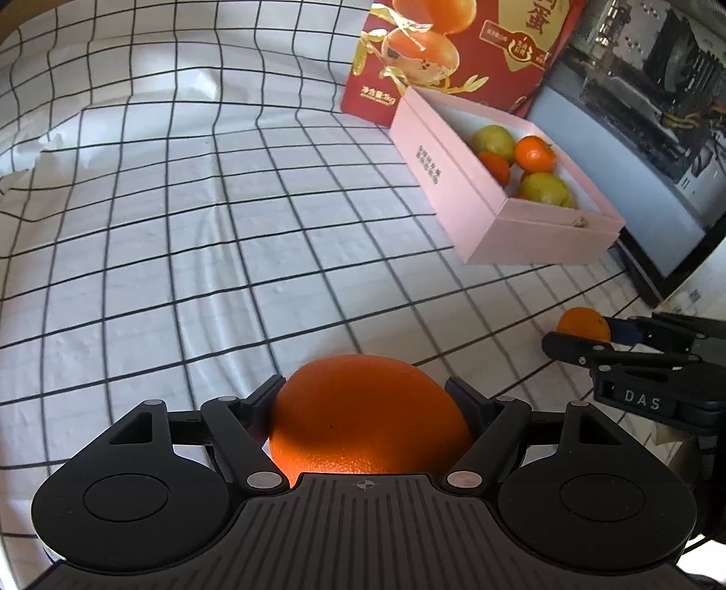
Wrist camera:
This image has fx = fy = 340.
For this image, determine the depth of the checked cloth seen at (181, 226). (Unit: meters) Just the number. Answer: 0.207
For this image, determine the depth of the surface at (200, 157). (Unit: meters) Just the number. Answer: 0.255
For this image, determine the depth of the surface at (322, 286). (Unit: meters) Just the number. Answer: 0.208
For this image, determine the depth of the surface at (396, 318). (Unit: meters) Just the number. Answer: 0.209
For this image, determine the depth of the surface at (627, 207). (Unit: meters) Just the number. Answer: 0.320
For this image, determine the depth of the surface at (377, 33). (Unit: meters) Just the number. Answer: 0.284
